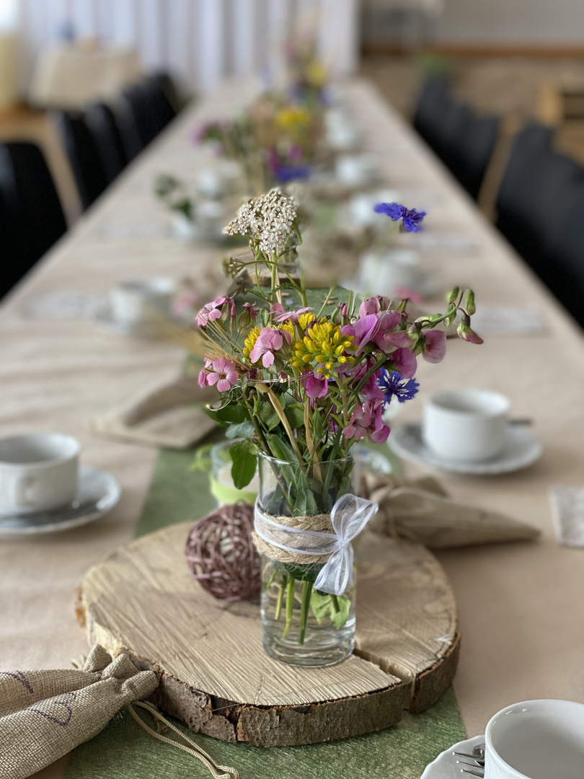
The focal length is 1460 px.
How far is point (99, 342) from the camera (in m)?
1.875
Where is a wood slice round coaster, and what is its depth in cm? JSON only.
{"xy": [237, 660], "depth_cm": 103.8}
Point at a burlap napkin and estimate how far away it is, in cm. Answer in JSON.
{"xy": [435, 515], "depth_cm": 121.9}
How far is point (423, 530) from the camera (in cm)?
121.4
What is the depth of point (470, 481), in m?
1.402
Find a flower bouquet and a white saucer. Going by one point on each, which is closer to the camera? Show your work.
Flower bouquet: pixel (310, 423), depth ~ 97.1 cm
White saucer: pixel (499, 464), depth ~ 140.5 cm
Comparison: 97.1 < 140.5
Closer to the camera: flower bouquet
